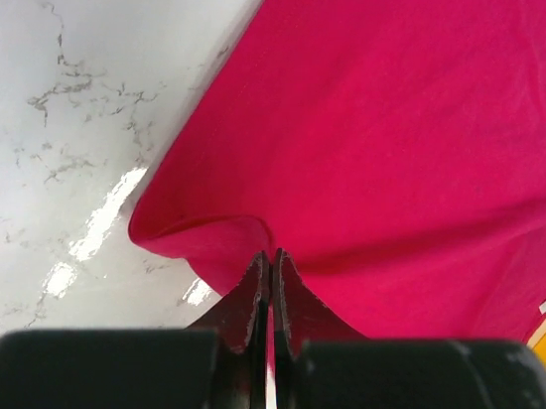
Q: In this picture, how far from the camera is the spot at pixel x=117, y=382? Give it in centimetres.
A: 3 centimetres
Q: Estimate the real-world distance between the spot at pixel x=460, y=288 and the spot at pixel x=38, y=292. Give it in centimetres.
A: 36 centimetres
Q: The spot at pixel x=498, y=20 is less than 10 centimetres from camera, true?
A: no
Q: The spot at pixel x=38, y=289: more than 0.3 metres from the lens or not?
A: no
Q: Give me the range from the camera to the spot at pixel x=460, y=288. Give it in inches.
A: 15 inches
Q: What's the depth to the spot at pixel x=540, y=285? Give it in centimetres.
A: 49 centimetres
